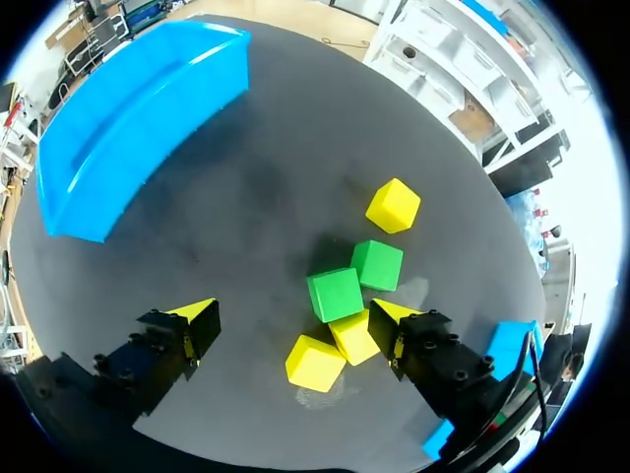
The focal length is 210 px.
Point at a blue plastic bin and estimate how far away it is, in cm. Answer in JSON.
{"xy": [156, 91], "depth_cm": 9.1}
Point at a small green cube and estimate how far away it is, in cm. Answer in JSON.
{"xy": [377, 261], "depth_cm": 13.2}
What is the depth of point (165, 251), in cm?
14.0
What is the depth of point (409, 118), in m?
0.20
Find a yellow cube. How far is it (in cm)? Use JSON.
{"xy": [395, 206], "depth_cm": 14.2}
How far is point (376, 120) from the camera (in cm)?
19.4
